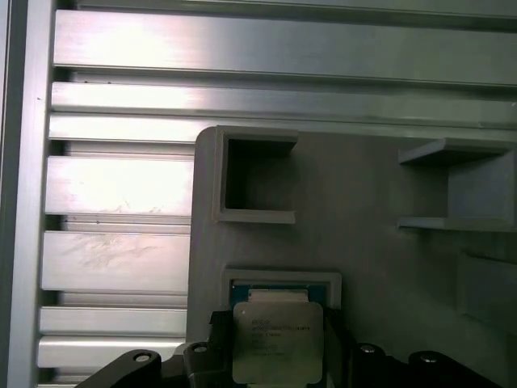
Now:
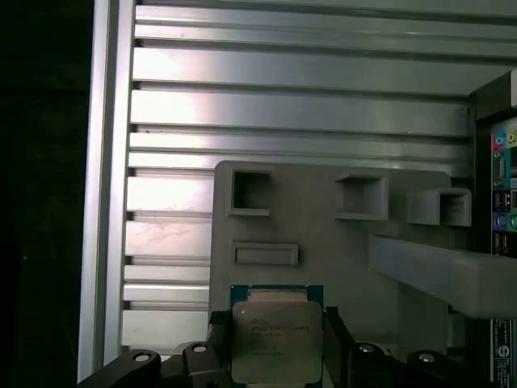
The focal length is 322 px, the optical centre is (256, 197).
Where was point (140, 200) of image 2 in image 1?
[70, 194]
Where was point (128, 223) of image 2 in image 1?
[47, 235]
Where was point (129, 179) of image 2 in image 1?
[51, 159]
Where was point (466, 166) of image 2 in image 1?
out of view
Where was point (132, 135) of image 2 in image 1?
[55, 86]
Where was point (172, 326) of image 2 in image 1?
out of view
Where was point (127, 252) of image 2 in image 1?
[45, 284]
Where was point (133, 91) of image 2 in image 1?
[59, 12]
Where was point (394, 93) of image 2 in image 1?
[493, 20]
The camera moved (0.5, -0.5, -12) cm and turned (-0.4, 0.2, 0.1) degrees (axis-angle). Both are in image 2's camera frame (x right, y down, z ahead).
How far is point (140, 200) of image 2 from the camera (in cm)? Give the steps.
Match in image 1: (70, 194)
Lens distortion: small
With the camera's turn undone = (70, 194) rotated by (0.4, -0.2, -0.1) degrees = (68, 192)
Shift in x = 68 - 140 = -72 px
Pixels from centre = 68 - 256 = -188 px
Depth = (focal length · move right - pixels from centre · move ahead) / shift = (322 · 0.5 - (-188) · (-12)) / (-72) = (161 - 2256) / (-72) = -2095 / (-72) = 29.1 cm
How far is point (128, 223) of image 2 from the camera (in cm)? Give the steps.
Match in image 1: (47, 235)
Lens distortion: small
With the camera's turn undone = (47, 235) rotated by (0.4, -0.2, -0.1) degrees = (46, 233)
Shift in x = 46 - 128 = -82 px
Pixels from centre = 46 - 256 = -210 px
Depth = (focal length · move right - pixels from centre · move ahead) / shift = (322 · 0.5 - (-210) · (-12)) / (-82) = (161 - 2520) / (-82) = -2359 / (-82) = 28.8 cm
